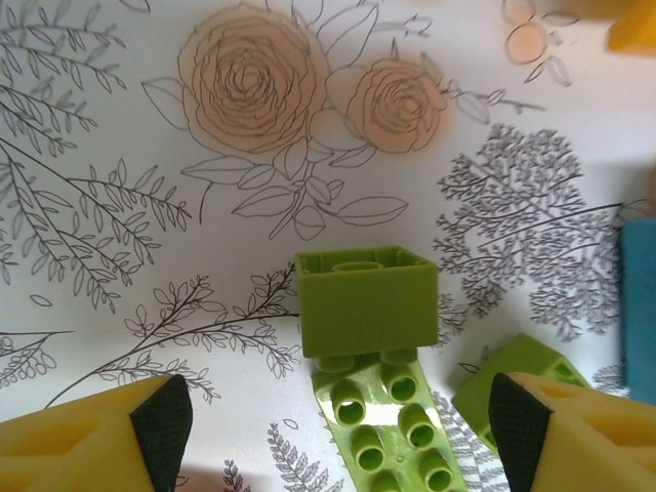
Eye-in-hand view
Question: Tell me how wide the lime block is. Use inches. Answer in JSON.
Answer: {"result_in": 1.2}

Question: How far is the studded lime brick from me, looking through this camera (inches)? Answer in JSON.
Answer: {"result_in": 4.6}

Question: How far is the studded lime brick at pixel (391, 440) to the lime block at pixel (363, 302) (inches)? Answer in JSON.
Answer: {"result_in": 2.2}

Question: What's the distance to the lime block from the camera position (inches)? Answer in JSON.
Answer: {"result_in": 3.5}

